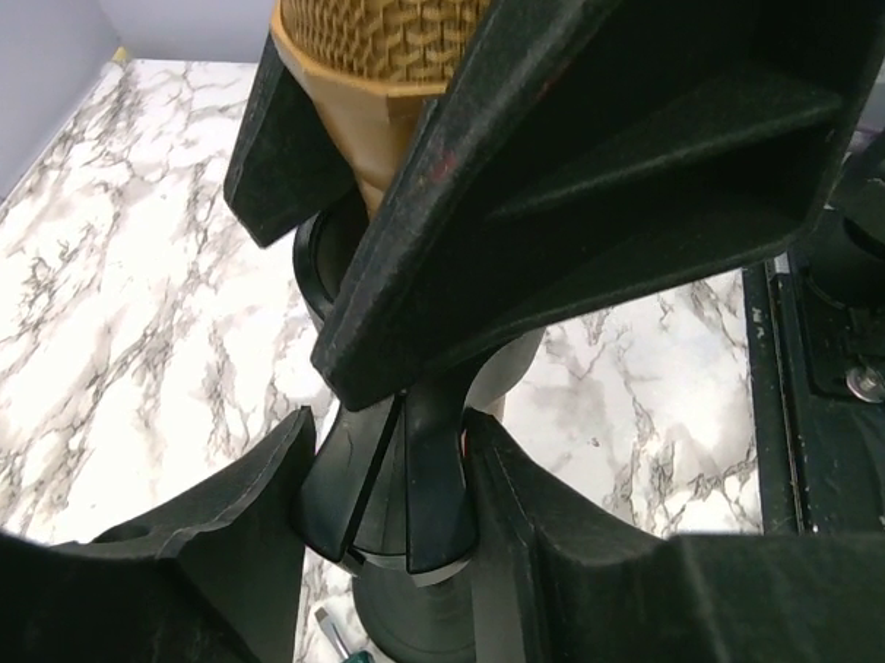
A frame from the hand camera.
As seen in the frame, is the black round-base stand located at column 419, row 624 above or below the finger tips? below
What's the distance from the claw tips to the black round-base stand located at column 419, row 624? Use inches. 9.4 inches
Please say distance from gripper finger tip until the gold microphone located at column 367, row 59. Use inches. 3.7 inches
